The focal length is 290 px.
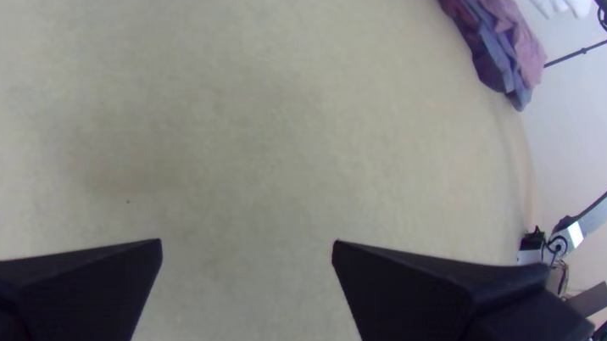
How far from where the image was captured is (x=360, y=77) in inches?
10.50

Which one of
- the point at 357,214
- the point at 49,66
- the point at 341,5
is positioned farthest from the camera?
the point at 341,5

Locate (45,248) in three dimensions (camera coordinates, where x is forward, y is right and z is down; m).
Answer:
(0.115, -0.145, 0.046)

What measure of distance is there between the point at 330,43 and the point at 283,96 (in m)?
0.084

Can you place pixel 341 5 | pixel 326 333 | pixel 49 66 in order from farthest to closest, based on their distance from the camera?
pixel 341 5 → pixel 326 333 → pixel 49 66

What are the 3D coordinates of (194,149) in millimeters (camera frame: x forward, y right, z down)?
(175, -68, -13)

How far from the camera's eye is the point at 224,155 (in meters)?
0.184

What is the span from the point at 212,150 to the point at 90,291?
0.445 feet

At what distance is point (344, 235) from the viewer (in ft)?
0.739

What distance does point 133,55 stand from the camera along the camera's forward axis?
16.1cm

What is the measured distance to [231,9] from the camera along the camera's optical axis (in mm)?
207

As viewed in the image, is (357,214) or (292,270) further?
(357,214)

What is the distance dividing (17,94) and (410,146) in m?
0.339

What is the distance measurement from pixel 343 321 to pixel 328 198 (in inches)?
4.01

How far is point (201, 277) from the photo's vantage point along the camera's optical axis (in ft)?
0.537

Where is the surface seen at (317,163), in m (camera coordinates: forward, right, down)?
(0.222, 0.011, -0.005)

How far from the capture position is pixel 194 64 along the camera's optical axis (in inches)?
7.21

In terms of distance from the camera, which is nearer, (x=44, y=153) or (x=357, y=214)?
(x=44, y=153)

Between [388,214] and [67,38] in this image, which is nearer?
[67,38]

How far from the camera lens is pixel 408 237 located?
0.875ft

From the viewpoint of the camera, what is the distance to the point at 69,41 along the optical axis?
0.448 feet

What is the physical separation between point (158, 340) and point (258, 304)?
0.071 metres

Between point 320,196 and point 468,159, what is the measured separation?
26.6 centimetres
